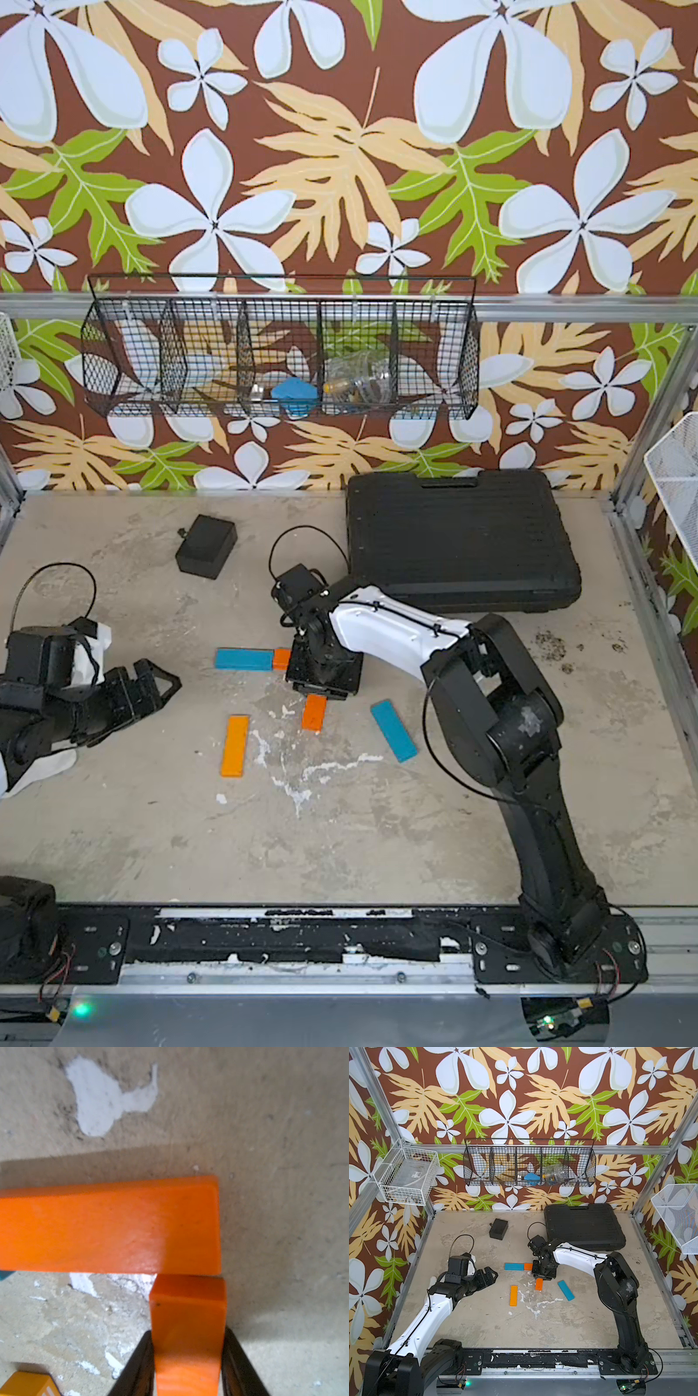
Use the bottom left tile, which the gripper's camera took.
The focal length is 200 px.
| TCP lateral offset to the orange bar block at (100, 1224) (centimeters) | 3 left |
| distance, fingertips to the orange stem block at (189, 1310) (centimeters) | 3 |
